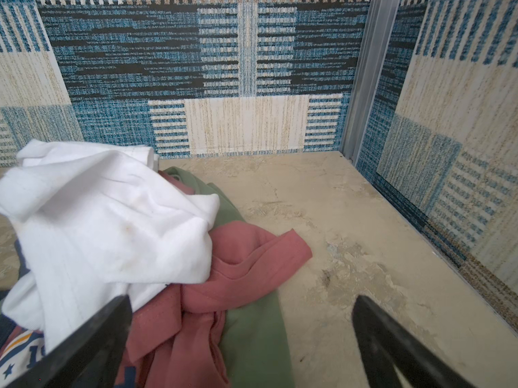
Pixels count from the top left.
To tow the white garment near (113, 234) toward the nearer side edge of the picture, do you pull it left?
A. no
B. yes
B.
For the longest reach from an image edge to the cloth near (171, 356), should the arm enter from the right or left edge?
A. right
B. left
A.
